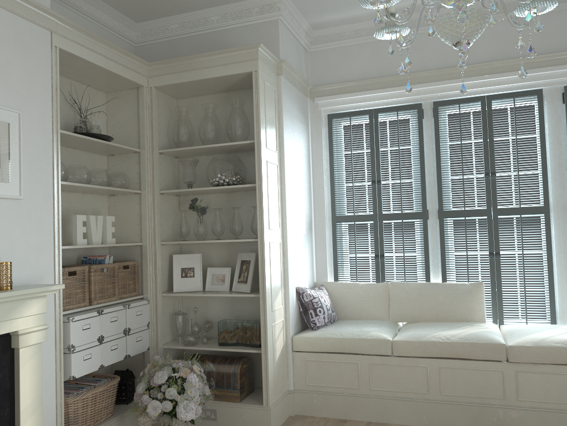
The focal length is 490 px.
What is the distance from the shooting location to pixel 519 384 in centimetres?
335

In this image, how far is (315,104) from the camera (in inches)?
185

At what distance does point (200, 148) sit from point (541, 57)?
2.89m

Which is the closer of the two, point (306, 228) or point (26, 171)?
point (26, 171)

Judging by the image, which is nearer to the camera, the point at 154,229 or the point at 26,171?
the point at 26,171

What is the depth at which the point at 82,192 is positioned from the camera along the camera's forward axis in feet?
12.0

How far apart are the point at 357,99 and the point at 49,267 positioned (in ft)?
9.82

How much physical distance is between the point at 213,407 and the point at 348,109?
283 centimetres

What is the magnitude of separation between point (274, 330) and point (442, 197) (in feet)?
6.13

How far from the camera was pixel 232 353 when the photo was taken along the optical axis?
13.2 feet

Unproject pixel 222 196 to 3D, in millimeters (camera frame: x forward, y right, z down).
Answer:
(4103, -507, -141)

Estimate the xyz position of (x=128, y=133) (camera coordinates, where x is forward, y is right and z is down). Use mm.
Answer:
(3949, -1249, -639)

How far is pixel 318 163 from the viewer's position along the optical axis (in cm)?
468

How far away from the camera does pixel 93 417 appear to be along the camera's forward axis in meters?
3.22

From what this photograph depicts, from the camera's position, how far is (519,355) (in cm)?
332

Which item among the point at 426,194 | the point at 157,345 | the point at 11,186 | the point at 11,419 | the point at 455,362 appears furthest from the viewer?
the point at 426,194

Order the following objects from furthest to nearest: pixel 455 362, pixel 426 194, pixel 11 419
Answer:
pixel 426 194
pixel 455 362
pixel 11 419

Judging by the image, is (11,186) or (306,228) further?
(306,228)

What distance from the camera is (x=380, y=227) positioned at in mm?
4440

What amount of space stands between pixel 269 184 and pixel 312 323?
1203 millimetres

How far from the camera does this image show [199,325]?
4.03 m

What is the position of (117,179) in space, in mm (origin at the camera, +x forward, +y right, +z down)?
(3728, -1259, -254)

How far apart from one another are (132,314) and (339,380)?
1635 millimetres
